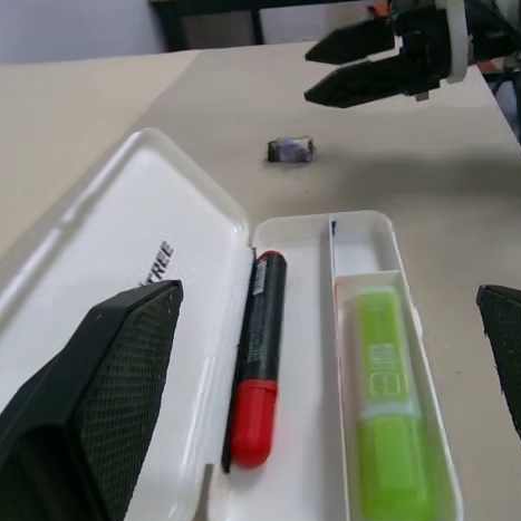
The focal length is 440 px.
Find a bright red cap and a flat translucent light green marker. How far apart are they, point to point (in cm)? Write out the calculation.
Bright red cap: at (253, 424), depth ~ 17.2 cm
Flat translucent light green marker: at (388, 406), depth ~ 17.2 cm
Offset in the image plane ~ 5.3 cm
Depth offset = 17.2 - 17.2 = 0.0 cm
Total distance = sqrt(offset in the image plane**2 + depth offset**2) = sqrt(5.3**2 + 0.0**2) = 5.3 cm
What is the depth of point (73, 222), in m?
0.169
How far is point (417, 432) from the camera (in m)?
0.166
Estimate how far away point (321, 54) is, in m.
0.331
